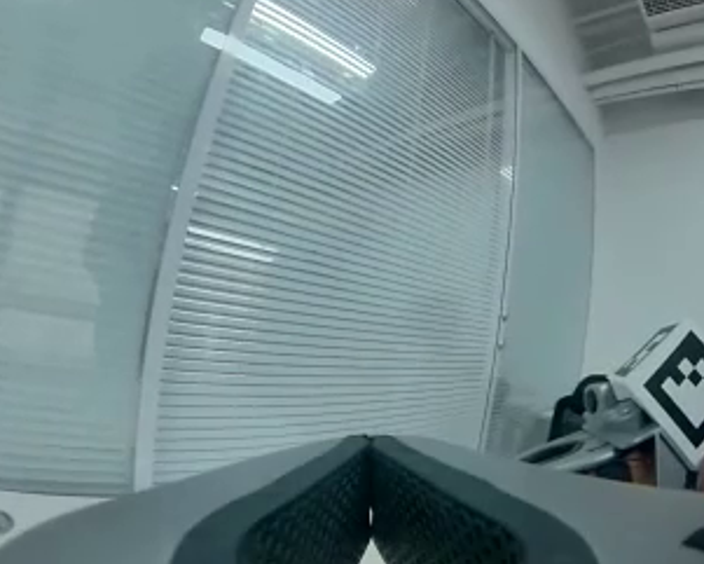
Operator: Does the camera see point (525,317) at a greater distance than point (36,361)?
Robot: Yep.
Operator: Assess if point (468,153) is at a larger distance from the camera than point (218,333).
Robot: Yep.
Operator: Measure how far point (218,333) and point (468,153) are from each other. Give it in centimeters.
Robot: About 92.5 centimeters.
Operator: Give the 3D distance separating point (211,244) and point (120,307). Give it in centimeters.
Robot: About 19.3 centimeters.
